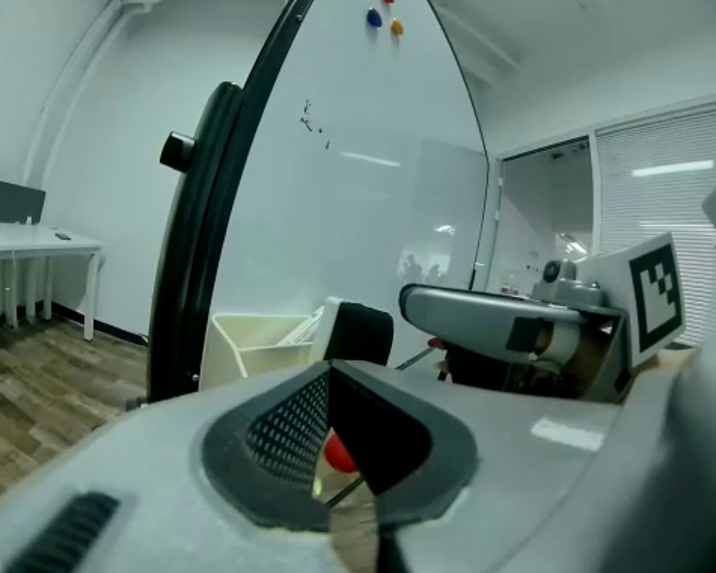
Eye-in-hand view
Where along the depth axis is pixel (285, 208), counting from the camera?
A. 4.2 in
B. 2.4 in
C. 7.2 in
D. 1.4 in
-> C. 7.2 in
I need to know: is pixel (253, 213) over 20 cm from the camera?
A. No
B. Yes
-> A. No
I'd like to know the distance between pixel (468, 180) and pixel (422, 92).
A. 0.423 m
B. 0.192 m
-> A. 0.423 m
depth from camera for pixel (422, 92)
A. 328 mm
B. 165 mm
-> A. 328 mm
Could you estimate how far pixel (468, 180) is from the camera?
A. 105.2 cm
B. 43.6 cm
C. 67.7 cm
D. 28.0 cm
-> C. 67.7 cm
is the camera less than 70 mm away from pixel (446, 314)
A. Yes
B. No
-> B. No
